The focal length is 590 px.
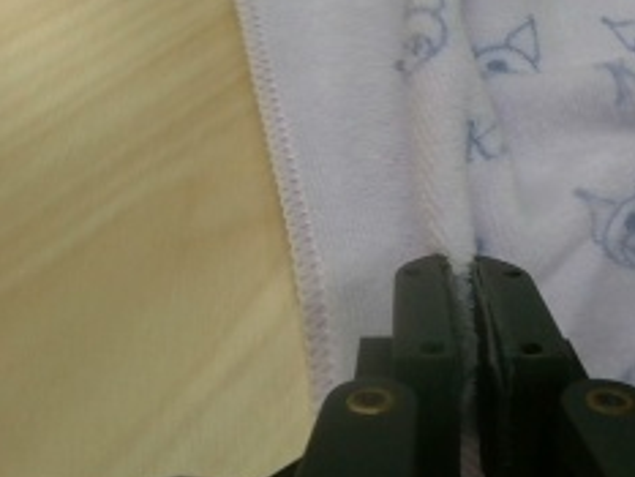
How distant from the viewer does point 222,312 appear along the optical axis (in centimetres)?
11.8

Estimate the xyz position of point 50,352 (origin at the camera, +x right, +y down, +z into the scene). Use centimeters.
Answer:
(-4.8, 2.1, 11.4)

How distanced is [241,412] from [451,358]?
0.158 ft

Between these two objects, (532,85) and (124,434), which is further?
(532,85)

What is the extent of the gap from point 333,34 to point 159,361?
8.0cm

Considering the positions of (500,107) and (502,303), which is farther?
(500,107)

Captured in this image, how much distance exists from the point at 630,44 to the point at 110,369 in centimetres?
14.8

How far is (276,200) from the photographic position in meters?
0.110

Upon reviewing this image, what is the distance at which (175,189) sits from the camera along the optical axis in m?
0.132

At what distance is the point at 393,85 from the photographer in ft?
0.427

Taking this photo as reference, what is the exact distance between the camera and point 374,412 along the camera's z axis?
0.225 ft

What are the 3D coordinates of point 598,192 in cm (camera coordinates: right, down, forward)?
(6.0, -1.0, 12.1)

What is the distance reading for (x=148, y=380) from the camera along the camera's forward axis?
0.111m

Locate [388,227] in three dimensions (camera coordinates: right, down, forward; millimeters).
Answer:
(14, -2, 111)

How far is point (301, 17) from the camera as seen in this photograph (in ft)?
0.458

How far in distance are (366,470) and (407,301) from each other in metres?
0.034

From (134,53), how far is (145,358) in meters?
0.077

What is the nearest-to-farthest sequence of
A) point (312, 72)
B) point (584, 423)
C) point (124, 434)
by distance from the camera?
point (584, 423) < point (124, 434) < point (312, 72)

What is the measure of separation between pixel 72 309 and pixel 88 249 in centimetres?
1.3

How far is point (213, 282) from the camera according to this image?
121mm

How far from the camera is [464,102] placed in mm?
122

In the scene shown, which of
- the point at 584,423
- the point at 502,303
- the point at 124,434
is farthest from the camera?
the point at 124,434

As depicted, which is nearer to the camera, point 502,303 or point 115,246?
point 502,303
